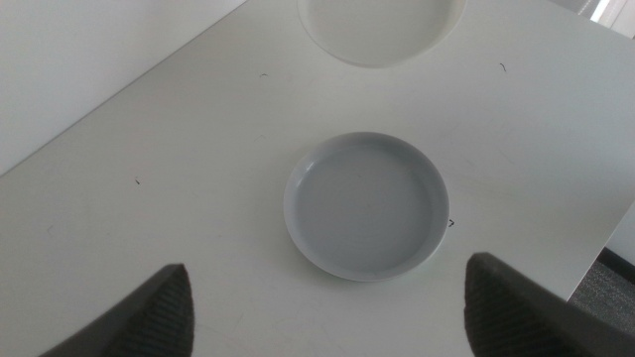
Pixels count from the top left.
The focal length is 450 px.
From the camera's viewpoint, is the spot at pixel (x=225, y=68) closer in than the spot at pixel (x=436, y=261)?

No.

From the camera's viewpoint, is the grey bowl near (x=366, y=204) closer in than the spot at pixel (x=400, y=116)?

Yes.

What's the depth of the spot at pixel (x=175, y=222) in this frame?

Looks like 54.0cm.

Give me the direct distance from the spot at pixel (x=400, y=116) to the white bowl near (x=382, y=31).

Just about 12.3cm.

Would you say the white bowl near (x=382, y=31) lies more than 100cm from where the camera is?

No.

How far from the camera would you say the spot at pixel (x=43, y=47) is?

I'd say 52.2cm.

